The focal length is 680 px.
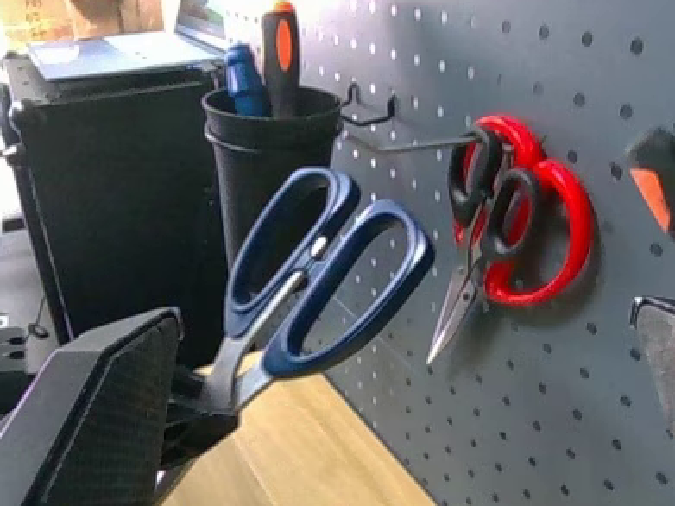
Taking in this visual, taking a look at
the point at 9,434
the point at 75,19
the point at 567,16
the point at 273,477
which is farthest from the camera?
the point at 75,19

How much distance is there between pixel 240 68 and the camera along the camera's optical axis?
41.9cm

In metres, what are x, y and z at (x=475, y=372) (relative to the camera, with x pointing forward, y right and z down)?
(0.391, 0.080, 0.070)

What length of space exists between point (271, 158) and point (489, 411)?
193 mm

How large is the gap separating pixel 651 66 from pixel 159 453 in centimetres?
22.6

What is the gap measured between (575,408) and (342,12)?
0.28 metres

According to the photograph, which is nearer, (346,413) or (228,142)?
(228,142)

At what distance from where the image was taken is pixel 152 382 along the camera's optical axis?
0.09 m

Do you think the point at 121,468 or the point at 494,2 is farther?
the point at 494,2

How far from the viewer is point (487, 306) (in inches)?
14.29

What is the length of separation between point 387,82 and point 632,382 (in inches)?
8.74

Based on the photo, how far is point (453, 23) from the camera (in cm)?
34.2

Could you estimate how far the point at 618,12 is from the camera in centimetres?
25.3

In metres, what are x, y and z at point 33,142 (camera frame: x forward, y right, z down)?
(0.815, -0.365, -0.133)

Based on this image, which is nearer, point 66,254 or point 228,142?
point 228,142

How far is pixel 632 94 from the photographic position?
25.6cm

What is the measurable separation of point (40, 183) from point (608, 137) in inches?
29.48

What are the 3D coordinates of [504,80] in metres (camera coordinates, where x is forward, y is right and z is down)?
(0.317, 0.078, -0.080)

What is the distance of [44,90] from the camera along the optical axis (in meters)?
0.84

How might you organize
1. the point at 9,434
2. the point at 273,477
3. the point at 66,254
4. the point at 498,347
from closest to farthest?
1. the point at 9,434
2. the point at 498,347
3. the point at 273,477
4. the point at 66,254

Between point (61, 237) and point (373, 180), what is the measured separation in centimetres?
59.3

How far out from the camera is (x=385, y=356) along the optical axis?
0.49 m

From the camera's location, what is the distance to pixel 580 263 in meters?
0.29
